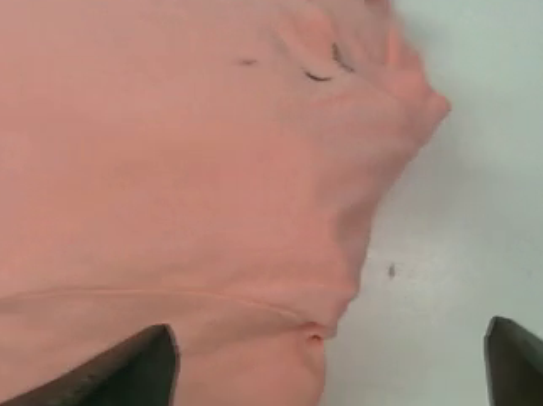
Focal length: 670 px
Prompt: How far do the fingertips need to slide left or right to match up with the pink cloth at (117,101)?
Response: left by 13.6 centimeters

Prompt: By how much should the gripper move forward to bring its tips level with the pink cloth at (117,101)?
Response: 24.3 centimeters

